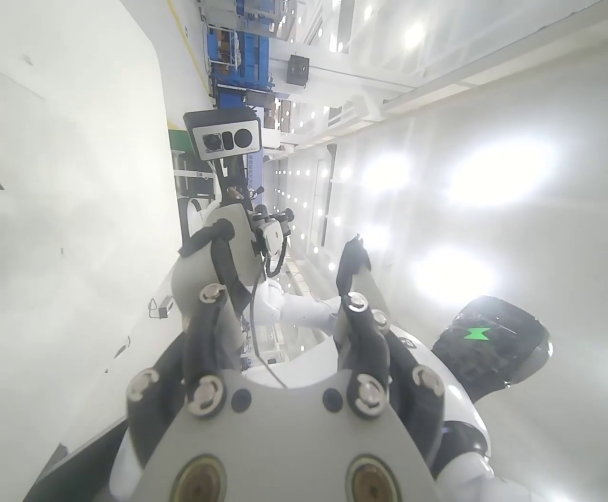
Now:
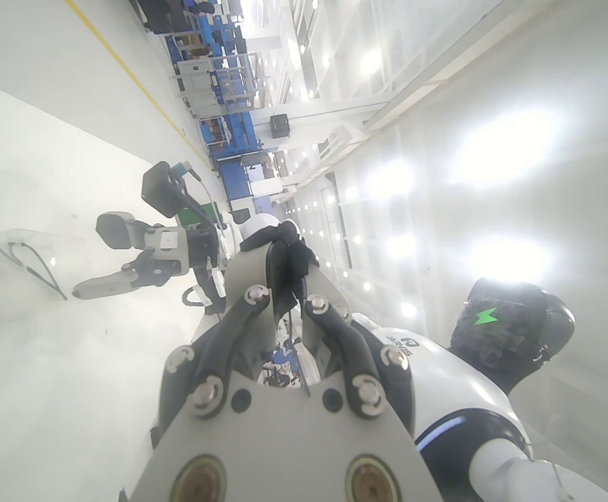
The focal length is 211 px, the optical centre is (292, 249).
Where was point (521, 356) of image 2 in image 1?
[498, 376]
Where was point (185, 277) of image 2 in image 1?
[166, 210]
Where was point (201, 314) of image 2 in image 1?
[175, 257]
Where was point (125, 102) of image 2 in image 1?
out of view
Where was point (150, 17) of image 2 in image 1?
out of view
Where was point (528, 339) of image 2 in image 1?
[510, 363]
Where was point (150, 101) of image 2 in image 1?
out of view
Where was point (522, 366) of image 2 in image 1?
[494, 384]
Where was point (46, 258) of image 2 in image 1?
out of view
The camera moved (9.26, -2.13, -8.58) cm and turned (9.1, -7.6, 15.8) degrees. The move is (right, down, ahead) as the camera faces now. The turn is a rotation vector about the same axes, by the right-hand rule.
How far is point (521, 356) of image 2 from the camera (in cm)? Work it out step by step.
Match in image 1: (498, 376)
Lens distortion: small
Without the rotation = (498, 376) rotated by (-9.1, 7.6, -15.8) degrees = (632, 369)
Shift in x = 632 - 521 = 111 px
Pixels from centre = 632 - 292 = 340 px
Depth = (focal length × move right - pixels from centre × move ahead) / shift = (211 × 9.26 - 340 × (-8.58)) / 111 = (1953.86 - (-2917.2)) / 111 = 4871.06 / 111 = 43.9 cm
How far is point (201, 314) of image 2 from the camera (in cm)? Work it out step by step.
Match in image 1: (175, 257)
Lens distortion: small
Without the rotation = (175, 257) rotated by (-9.1, 7.6, -15.8) degrees = (217, 316)
Shift in x = 217 - 201 = 16 px
Pixels from centre = 217 - 292 = -75 px
Depth = (focal length × move right - pixels from centre × move ahead) / shift = (211 × 9.26 - (-75) × (-8.58)) / 16 = (1953.86 - 643.5) / 16 = 1310.36 / 16 = 81.9 cm
